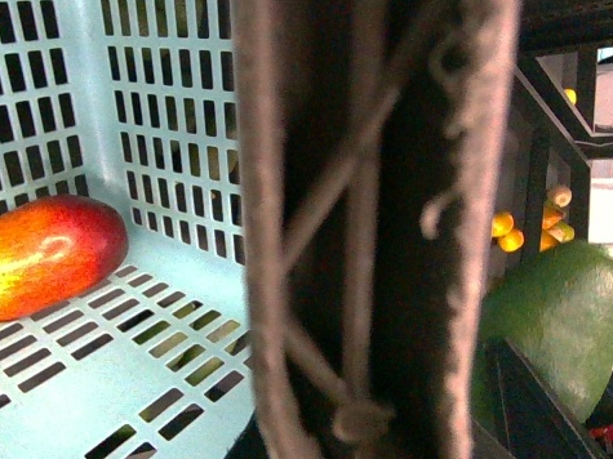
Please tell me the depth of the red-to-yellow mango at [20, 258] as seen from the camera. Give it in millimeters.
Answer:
266 mm
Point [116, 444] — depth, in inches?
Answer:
9.2 in
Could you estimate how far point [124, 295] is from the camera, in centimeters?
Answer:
31.5 cm
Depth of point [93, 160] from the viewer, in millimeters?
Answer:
329 mm
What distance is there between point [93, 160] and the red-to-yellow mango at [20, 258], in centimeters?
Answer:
8.8 cm
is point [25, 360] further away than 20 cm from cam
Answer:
yes
